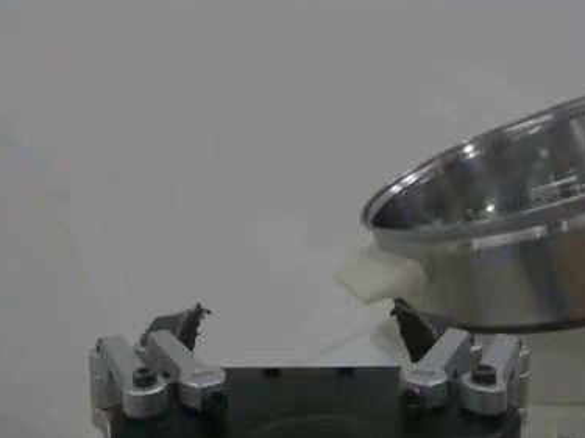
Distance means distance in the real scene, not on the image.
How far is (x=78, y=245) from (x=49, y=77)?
21.2cm

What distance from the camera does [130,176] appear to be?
0.642m

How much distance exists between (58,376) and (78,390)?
33 mm

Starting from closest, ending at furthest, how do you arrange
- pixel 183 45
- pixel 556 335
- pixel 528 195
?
pixel 556 335 < pixel 528 195 < pixel 183 45

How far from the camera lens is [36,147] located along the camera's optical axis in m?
0.617

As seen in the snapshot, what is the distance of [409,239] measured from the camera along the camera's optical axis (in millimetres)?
337

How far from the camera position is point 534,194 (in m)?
0.491

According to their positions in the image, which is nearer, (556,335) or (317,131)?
(556,335)

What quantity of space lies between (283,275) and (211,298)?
101 mm

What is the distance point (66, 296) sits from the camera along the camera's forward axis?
65.6 centimetres

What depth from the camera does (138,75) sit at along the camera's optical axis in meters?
0.621

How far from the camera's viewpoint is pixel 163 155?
0.643 m

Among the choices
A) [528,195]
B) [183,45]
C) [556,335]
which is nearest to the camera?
[556,335]

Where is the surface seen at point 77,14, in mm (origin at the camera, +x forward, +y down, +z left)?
(598, -246, 260)

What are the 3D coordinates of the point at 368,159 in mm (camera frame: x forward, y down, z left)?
(684, -79, -101)

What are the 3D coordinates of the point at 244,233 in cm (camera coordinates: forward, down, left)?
(67.7, 1.8, 6.4)

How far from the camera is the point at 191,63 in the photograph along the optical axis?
2.061 ft

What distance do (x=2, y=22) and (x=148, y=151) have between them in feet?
0.750

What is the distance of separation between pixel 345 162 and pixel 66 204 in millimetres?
362

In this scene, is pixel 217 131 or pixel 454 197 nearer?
pixel 454 197

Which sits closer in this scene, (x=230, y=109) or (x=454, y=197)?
(x=454, y=197)

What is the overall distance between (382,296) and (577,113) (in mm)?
286

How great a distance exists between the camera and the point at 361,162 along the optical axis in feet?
2.241
